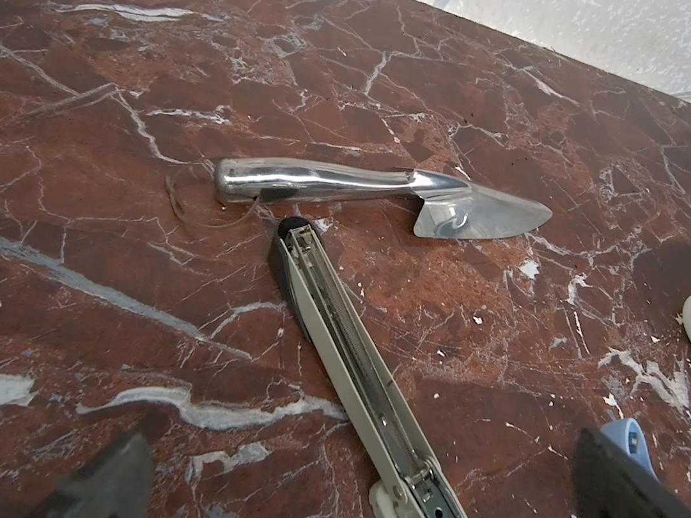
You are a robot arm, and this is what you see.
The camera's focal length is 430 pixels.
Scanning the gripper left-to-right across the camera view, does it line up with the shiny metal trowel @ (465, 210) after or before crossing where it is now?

after

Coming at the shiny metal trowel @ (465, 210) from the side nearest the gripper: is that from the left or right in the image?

left

